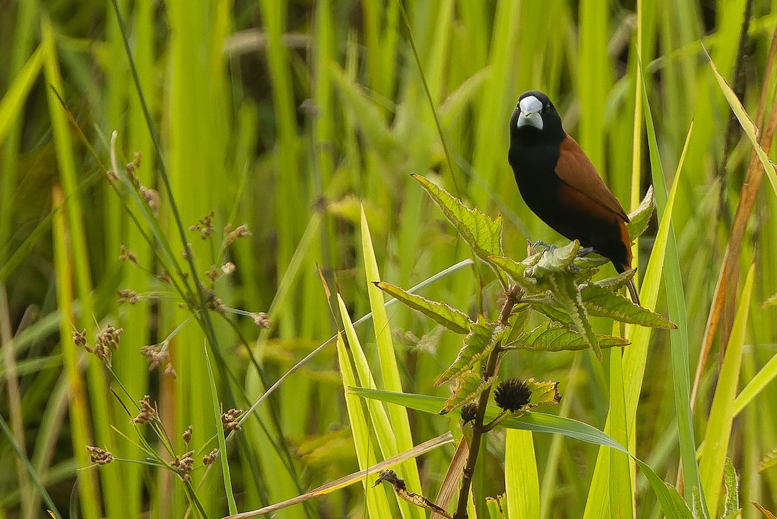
open gripper how much for the bird at [564, 183]? Use inches. Number only.
1.5
How far back from the lens is the green grass blade at [676, 319]? Use inches. Number only.
24.0
The bird at [564, 183] — real length? Use inches. Number only.
4.6
Find the real distance, not the image one, between the bird at [564, 183] and the green grass blade at [676, 319]. Use inches. Number only.
3.5
